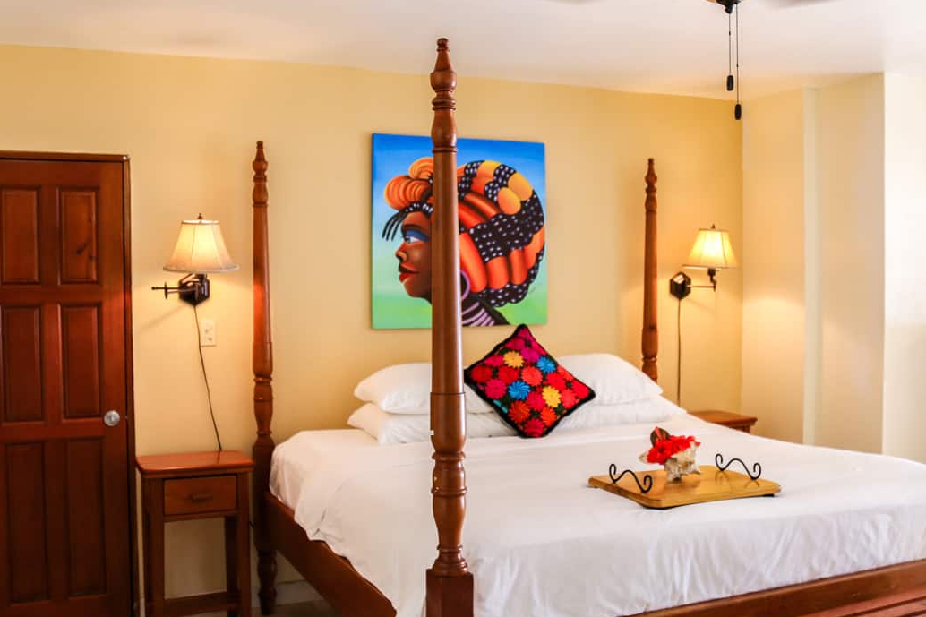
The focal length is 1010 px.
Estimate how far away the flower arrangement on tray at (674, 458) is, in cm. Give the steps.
Endpoints: (643, 455), (695, 455)
Real span: about 17.0 cm
Span in the image = 695 - 643 = 52 px
Depth = focal length * real span / span in the image = 1010 * 17.0 / 52 = 330.2 cm
